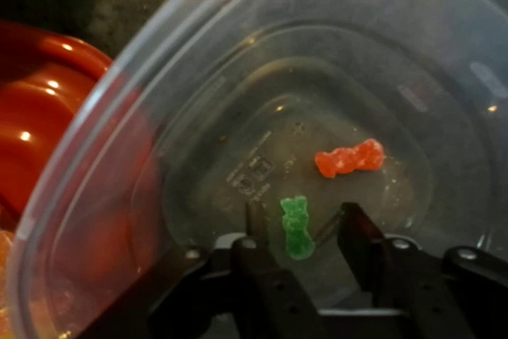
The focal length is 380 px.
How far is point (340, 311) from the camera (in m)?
0.099
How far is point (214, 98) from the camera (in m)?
0.163
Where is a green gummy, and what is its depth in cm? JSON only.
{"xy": [296, 228], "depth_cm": 17.9}
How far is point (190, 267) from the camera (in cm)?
11.2
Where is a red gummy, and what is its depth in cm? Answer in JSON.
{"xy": [350, 157], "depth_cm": 16.6}
